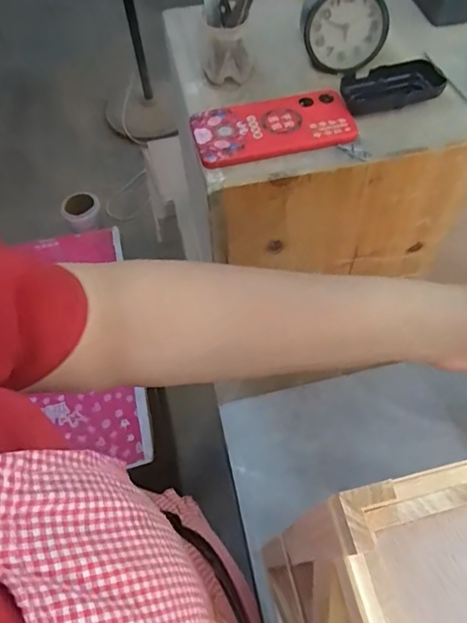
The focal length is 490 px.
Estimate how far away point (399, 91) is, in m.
0.529
